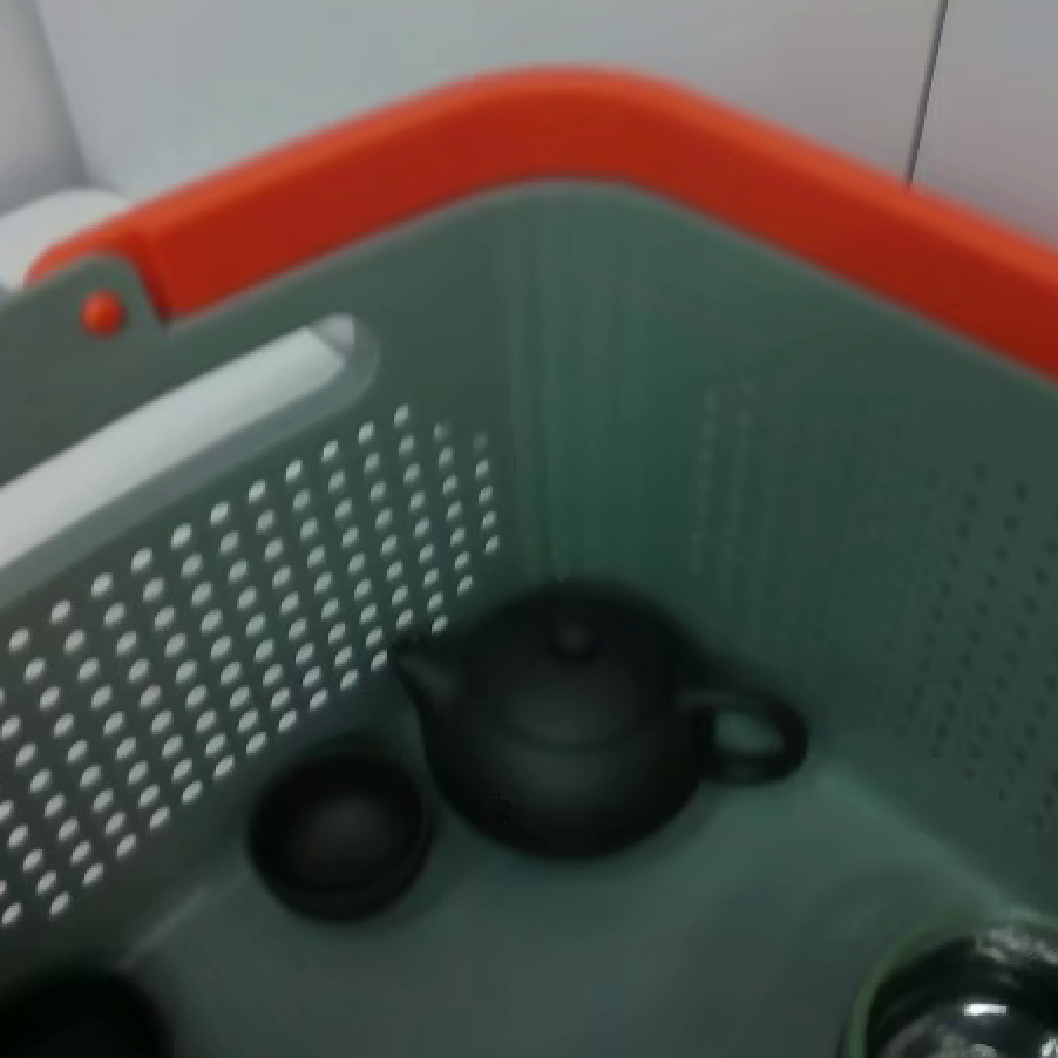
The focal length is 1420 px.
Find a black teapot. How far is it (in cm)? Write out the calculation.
Position in the image: (568, 719)
Edges: (435, 778), (705, 669)
Apparent size = √((705 − 435)² + (778 − 669)²) = 291 px
Physical size ≈ 8.0 cm
Depth = focal length × physical size / apparent size = 1420 × 8.0 / 291 = 39.0 cm
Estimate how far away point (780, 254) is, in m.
0.315
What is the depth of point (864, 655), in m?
0.375
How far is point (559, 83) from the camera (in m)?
0.318
